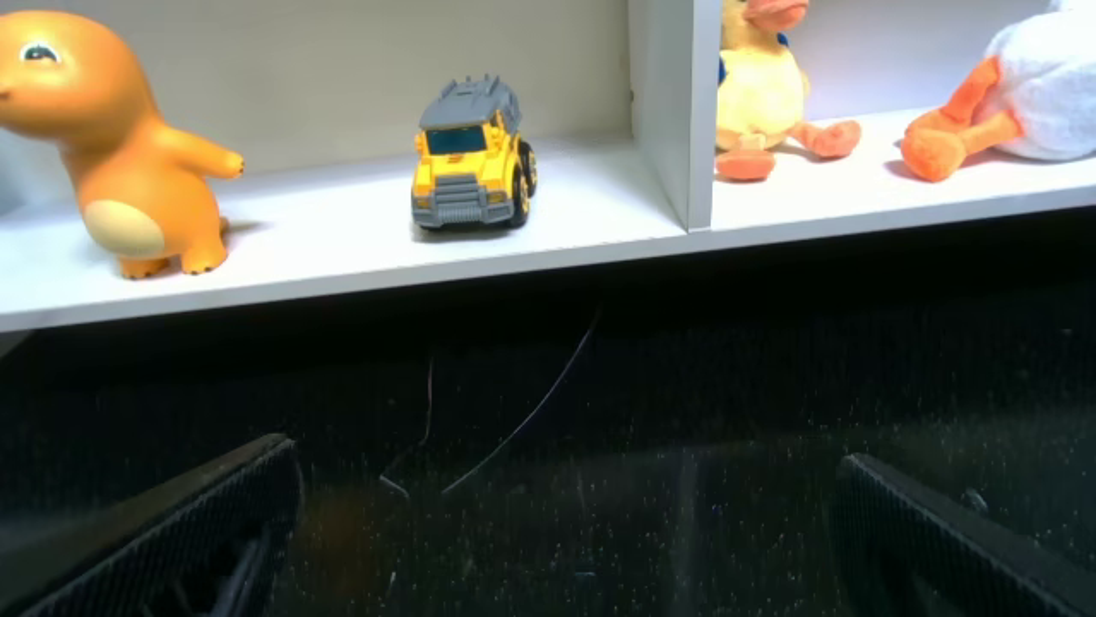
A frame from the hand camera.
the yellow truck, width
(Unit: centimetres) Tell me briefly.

I'd estimate 7.2 cm.

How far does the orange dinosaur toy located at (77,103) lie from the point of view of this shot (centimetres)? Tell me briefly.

Its depth is about 26.6 cm.

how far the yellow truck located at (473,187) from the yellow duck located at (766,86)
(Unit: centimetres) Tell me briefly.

The distance is about 18.7 cm.

